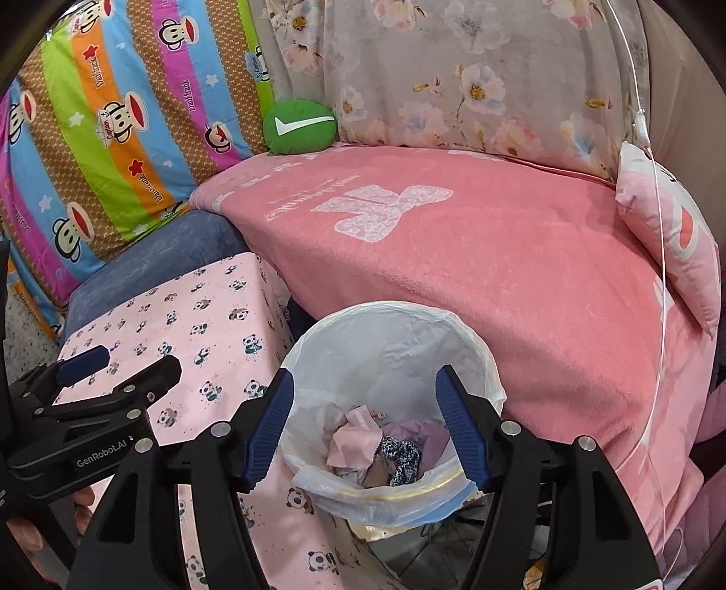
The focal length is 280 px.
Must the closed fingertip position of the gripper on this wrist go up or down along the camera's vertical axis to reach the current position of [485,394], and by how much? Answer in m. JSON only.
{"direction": "down", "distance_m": 0.054}

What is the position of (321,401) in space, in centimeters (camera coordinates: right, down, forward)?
(-6.0, 13.2, 36.9)

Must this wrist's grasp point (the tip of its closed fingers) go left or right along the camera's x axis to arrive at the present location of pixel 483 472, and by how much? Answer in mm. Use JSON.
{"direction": "right", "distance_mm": 33}

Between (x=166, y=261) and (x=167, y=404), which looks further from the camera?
(x=166, y=261)

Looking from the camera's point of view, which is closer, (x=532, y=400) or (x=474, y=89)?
(x=532, y=400)

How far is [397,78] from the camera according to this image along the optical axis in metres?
0.75

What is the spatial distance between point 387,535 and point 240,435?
429 mm

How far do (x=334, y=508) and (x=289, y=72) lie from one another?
1.50 meters

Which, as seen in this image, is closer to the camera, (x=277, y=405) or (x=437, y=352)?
(x=277, y=405)

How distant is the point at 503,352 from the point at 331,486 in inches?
9.45

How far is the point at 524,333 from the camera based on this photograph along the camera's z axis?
283 mm

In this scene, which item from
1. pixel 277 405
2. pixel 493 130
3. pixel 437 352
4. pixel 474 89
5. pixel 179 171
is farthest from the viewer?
pixel 179 171

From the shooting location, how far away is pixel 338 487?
20.2 centimetres

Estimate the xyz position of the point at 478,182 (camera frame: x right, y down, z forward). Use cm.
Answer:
(27.3, -29.4, 58.7)

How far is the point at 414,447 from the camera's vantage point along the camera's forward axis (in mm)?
365

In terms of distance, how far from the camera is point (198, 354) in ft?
1.18

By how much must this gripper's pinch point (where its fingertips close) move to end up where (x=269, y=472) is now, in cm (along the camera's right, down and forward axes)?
(-9.5, 12.7, 10.1)

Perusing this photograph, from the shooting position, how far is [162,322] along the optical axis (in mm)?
427

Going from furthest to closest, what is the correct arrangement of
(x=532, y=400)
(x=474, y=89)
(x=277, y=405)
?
(x=474, y=89), (x=532, y=400), (x=277, y=405)

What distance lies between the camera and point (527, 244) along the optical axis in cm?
38.6

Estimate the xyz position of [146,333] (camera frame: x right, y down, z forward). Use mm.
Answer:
(-407, 52, 409)

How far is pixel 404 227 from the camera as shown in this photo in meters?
0.47

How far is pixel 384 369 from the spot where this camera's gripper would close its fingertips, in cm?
32.1

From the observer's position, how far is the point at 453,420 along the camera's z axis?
0.10 metres

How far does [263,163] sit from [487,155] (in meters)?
0.90

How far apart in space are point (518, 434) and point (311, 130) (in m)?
1.33

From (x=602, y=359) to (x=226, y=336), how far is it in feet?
1.63
